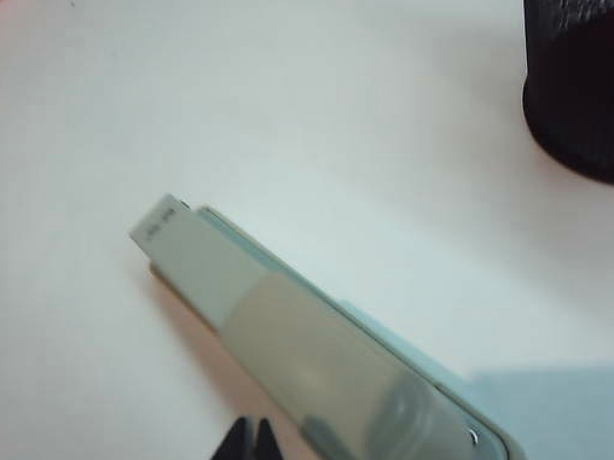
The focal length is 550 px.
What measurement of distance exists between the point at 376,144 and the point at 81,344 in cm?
15.1

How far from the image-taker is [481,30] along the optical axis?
23.4 cm

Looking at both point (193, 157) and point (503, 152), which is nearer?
point (503, 152)

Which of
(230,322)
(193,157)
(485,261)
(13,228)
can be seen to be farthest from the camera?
(13,228)

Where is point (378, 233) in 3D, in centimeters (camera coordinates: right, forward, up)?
(2.7, 20.6, -0.1)

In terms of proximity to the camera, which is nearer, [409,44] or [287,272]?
[287,272]

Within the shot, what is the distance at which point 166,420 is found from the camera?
203 mm

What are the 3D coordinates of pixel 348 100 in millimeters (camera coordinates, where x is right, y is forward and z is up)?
(19, 243, 58)

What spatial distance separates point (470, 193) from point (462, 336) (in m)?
0.05

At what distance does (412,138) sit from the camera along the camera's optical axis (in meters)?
0.22

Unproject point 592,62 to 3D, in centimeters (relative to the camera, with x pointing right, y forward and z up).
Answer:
(8.0, 15.4, 4.7)

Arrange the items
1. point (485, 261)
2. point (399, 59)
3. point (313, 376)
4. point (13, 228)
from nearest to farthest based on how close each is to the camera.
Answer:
point (313, 376)
point (485, 261)
point (399, 59)
point (13, 228)

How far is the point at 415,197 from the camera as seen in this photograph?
20.7 cm

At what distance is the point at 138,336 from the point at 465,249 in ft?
0.44

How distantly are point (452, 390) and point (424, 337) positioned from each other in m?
0.02

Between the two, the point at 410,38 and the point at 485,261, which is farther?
the point at 410,38

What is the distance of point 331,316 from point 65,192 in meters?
0.20

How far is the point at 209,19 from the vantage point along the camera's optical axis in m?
0.31

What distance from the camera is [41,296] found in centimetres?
25.9

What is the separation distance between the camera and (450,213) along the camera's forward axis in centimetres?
19.9

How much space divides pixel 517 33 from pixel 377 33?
6.3 centimetres

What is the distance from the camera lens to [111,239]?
0.26m

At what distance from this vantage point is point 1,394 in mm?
240
